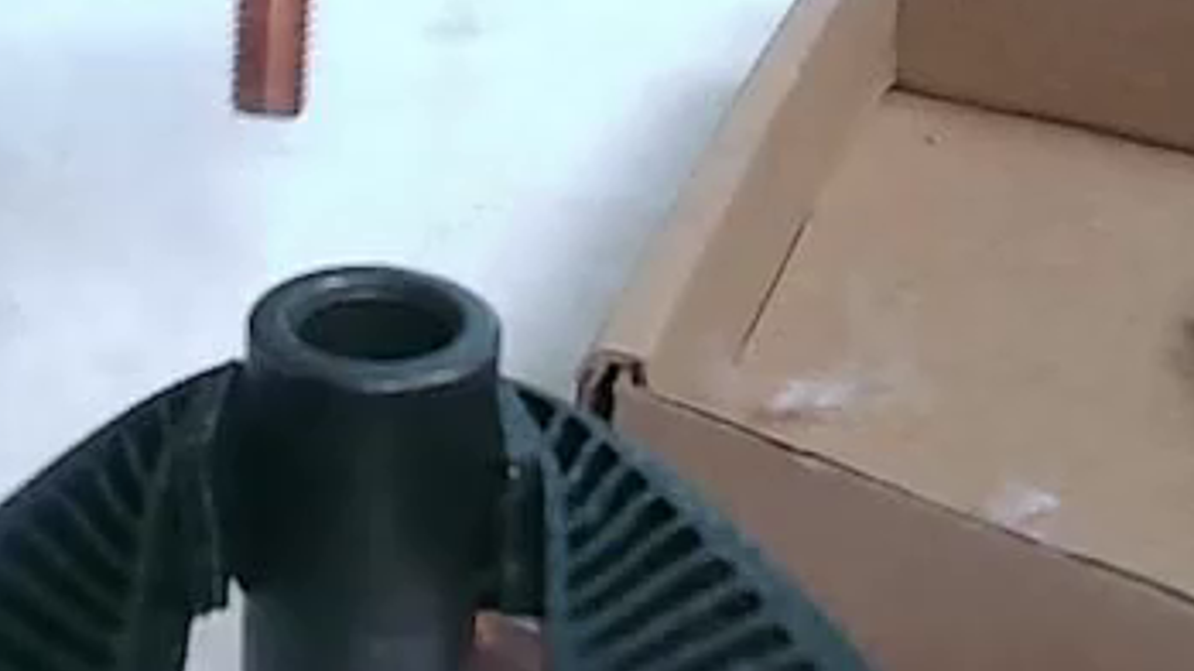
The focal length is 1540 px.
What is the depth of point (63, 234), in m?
0.244
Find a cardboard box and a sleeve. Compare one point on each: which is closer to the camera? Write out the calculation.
Cardboard box: pixel (792, 491), depth ≈ 14.6 cm
Sleeve: pixel (367, 556), depth ≈ 11.5 cm
Compare the depths: 11.5 < 14.6
Answer: sleeve
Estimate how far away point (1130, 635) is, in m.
0.136
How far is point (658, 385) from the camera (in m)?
0.160
